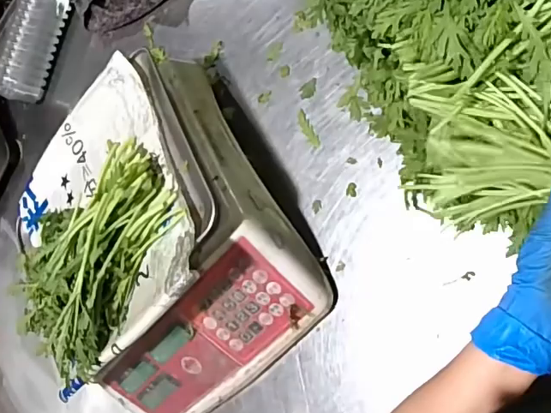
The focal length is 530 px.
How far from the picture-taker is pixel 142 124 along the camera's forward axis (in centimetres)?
56.0

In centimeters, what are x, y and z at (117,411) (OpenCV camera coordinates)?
(-25.1, 28.6, 70.8)

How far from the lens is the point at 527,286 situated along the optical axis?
1.002 feet

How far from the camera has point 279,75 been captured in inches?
23.57

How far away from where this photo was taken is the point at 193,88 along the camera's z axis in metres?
0.58

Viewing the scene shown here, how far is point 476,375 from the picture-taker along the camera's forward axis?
325 mm

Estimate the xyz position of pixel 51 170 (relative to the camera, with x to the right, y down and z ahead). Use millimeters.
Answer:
(-299, -44, 642)

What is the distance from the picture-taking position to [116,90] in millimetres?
574

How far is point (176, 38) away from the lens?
2.300 feet

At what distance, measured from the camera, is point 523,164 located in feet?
1.03

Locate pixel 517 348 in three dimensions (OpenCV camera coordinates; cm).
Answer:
(15.2, 9.4, 30.5)

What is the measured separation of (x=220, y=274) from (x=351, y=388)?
0.17m

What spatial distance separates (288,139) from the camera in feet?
1.90
